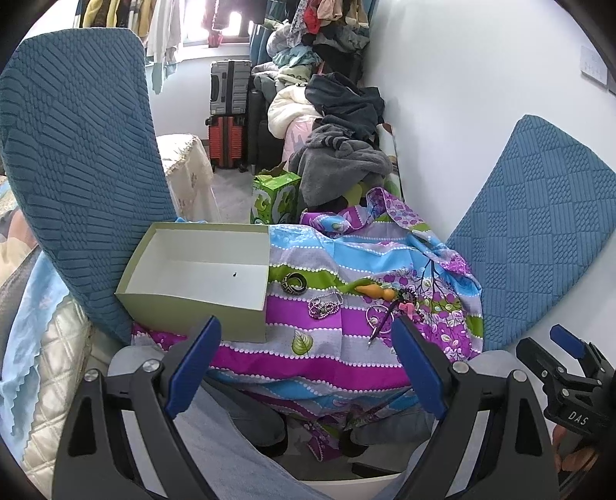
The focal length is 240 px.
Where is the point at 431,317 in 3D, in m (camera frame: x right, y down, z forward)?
(0.280, 0.141, 0.457)

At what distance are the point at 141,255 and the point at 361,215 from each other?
0.679 metres

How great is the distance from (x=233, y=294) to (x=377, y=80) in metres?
1.380

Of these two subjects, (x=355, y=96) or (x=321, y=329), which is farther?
(x=355, y=96)

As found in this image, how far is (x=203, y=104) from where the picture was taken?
5.592ft

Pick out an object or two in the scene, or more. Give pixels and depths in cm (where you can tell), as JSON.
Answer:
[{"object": "slim dark stick-like pin", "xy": [381, 325], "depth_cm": 41.2}, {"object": "dark patterned ring-shaped bangle", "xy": [295, 284]}, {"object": "tangled silver bead chain", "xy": [324, 307]}, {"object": "striped floral cloth", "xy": [308, 346], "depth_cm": 36.0}, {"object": "open-topped rectangular box", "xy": [200, 269], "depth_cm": 45.6}]

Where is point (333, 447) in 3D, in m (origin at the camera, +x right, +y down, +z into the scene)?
(0.082, 0.576, 0.523)

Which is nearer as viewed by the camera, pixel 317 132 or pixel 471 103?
pixel 471 103

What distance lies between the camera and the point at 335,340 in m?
0.363

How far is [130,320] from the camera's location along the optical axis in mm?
309

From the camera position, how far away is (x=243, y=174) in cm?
161.8

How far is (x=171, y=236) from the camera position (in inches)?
16.38

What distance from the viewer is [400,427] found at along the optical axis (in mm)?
401

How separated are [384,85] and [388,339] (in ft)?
4.136

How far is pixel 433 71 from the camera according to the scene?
2.005 ft

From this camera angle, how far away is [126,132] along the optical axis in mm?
283

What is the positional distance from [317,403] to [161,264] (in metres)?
0.417

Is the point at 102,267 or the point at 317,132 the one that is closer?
the point at 102,267
